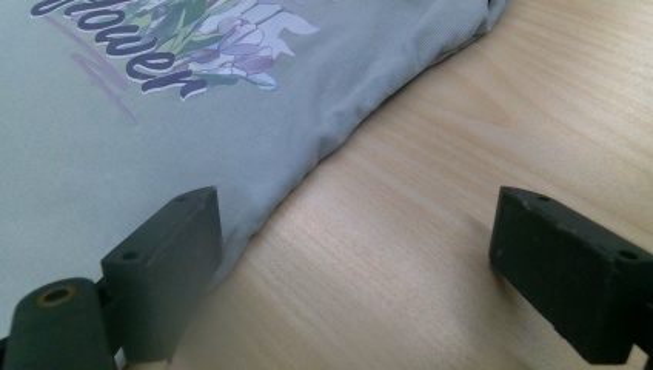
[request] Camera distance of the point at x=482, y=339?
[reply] 9 cm
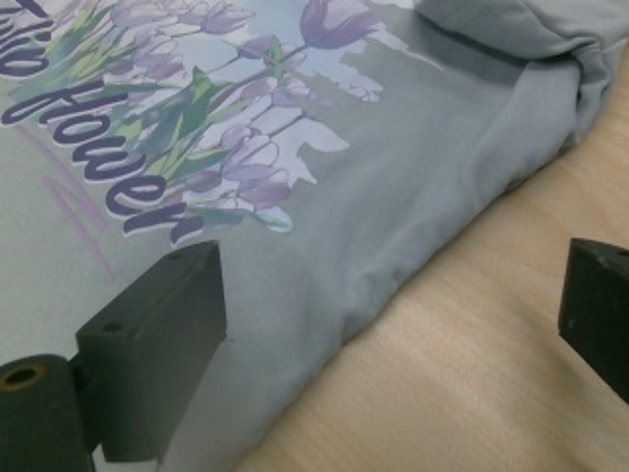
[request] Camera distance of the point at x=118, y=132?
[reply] 17 cm
